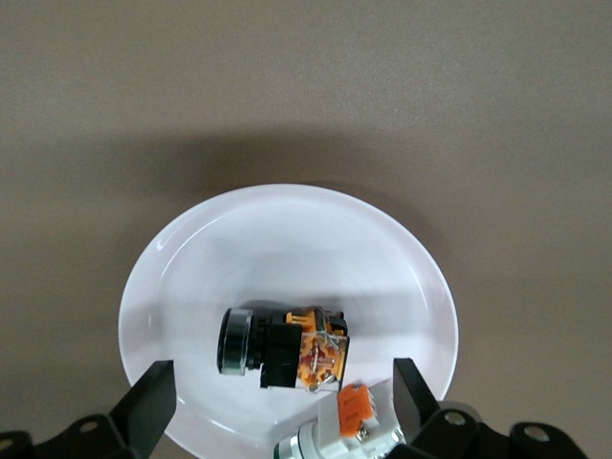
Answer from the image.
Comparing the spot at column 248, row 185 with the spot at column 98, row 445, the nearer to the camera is the spot at column 98, row 445.
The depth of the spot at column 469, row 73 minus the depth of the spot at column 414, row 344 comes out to -3.6 centimeters.
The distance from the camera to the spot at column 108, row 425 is 10.4 centimeters.
